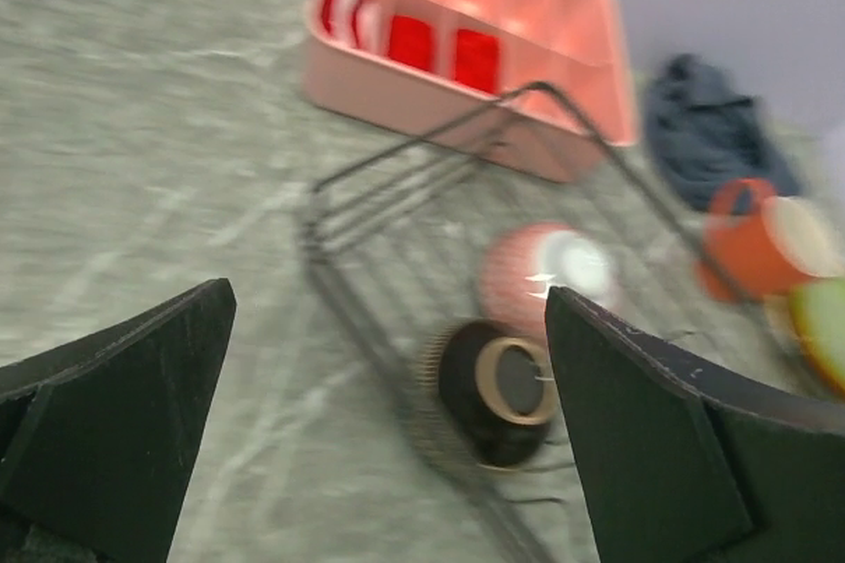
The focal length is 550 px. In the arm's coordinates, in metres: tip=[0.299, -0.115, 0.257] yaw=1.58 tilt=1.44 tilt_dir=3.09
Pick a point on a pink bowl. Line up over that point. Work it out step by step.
Pink bowl: pixel (538, 256)
Going straight down, the gripper lands at: (247, 442)
Gap right in the picture ≈ 0.178 m
Gap up in the picture ≈ 0.134 m
Picture right, in the arm's axes = (cos(yaw), sin(yaw)) = (cos(1.58), sin(1.58)) = (-0.009, 1.000)
Picture up, in the arm's axes = (-sin(yaw), cos(yaw)) = (-1.000, -0.009)
Move = gap right · picture right + gap up · picture up = 0.178 · (-0.009, 1.000) + 0.134 · (-1.000, -0.009) = (-0.136, 0.177) m
Target = tip + move = (0.299, -0.115) + (-0.136, 0.177) = (0.163, 0.062) m
Distance to move = √((-0.136)² + 0.177²) = 0.223 m
Lined up already (within 0.02 m)? 0.223 ≥ 0.02, so no
